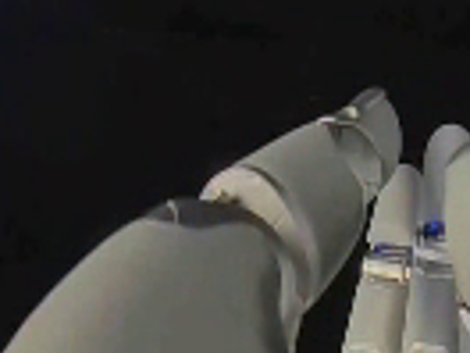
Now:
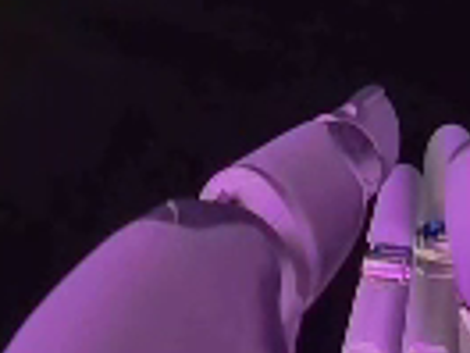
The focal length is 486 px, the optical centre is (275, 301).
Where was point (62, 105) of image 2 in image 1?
[73, 82]
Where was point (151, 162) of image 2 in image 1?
[165, 132]
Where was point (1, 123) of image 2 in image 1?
[13, 104]
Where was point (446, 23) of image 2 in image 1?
out of view
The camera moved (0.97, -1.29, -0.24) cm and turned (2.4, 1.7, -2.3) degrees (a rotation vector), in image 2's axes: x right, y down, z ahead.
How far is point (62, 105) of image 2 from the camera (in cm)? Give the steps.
Same point in image 1: (73, 82)
Lens distortion: too large to triangulate
Estimated depth ≈ 78.3 cm
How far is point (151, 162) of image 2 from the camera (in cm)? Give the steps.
Same point in image 1: (165, 132)
Lens distortion: too large to triangulate
Estimated depth ≈ 74.1 cm
